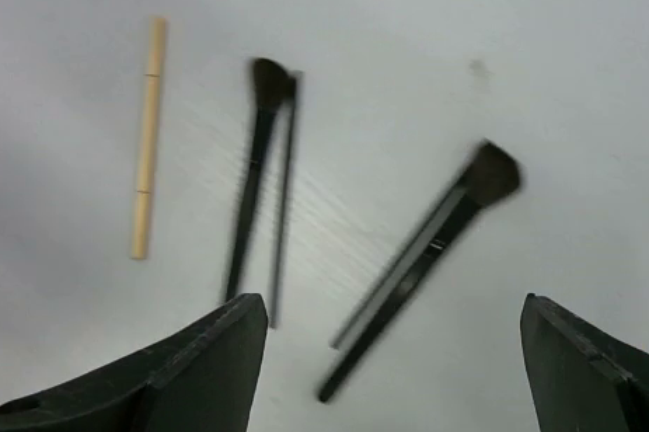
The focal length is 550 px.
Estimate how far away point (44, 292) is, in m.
0.315
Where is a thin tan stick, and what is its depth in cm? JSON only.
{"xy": [160, 27], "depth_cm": 34.6}
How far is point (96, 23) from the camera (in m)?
0.342
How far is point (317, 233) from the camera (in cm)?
33.8
